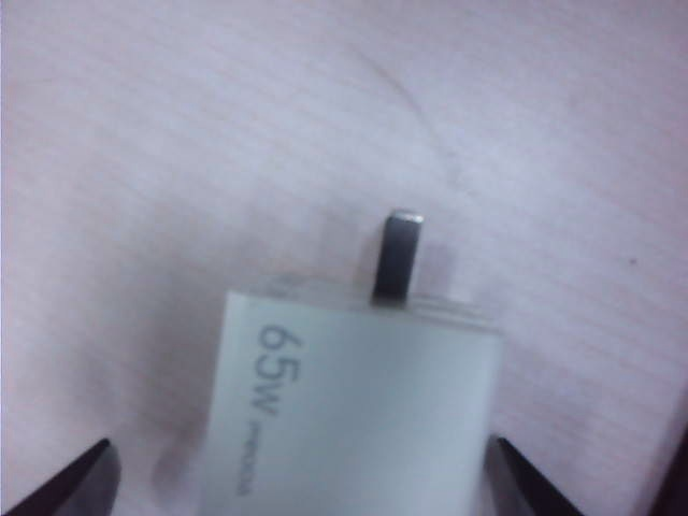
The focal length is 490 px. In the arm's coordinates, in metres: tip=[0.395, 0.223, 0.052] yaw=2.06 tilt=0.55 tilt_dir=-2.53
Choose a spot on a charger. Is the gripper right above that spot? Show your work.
Charger: at (356, 409)
Going straight down, the gripper lands at: (304, 446)
Error right in the image ≈ 0.011 m
Error up in the image ≈ 0.017 m
Image right, in the arm's axes = (cos(yaw), sin(yaw)) = (cos(2.06), sin(2.06)) = (-0.470, 0.883)
Image up, in the arm's axes = (-sin(yaw), cos(yaw)) = (-0.883, -0.470)
Move = error right * image right + error up * image up = 0.011 * (-0.470, 0.883) + 0.017 * (-0.883, -0.470) = (-0.020, 0.002) m
Target = tip + move = (0.395, 0.223) + (-0.020, 0.002) = (0.375, 0.225) m
Length of the move = sqrt((-0.020)^2 + 0.002^2) = 0.02010 m
Lined up (within 0.02 m)? 0.02010 >= 0.02, so no
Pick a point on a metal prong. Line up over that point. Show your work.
Metal prong: at (398, 254)
Going straight down, the gripper lands at: (304, 446)
Error right in the image ≈ 0.017 m
Error up in the image ≈ 0.038 m
Image right, in the arm's axes = (cos(yaw), sin(yaw)) = (cos(2.06), sin(2.06)) = (-0.470, 0.883)
Image up, in the arm's axes = (-sin(yaw), cos(yaw)) = (-0.883, -0.470)
Move = error right * image right + error up * image up = 0.017 * (-0.470, 0.883) + 0.038 * (-0.883, -0.470) = (-0.042, -0.003) m
Target = tip + move = (0.395, 0.223) + (-0.042, -0.003) = (0.353, 0.220) m
Length of the move = sqrt((-0.042)^2 + (-0.003)^2) = 0.042 m
Lined up to begin with (within 0.02 m)? 0.042 >= 0.02, so no
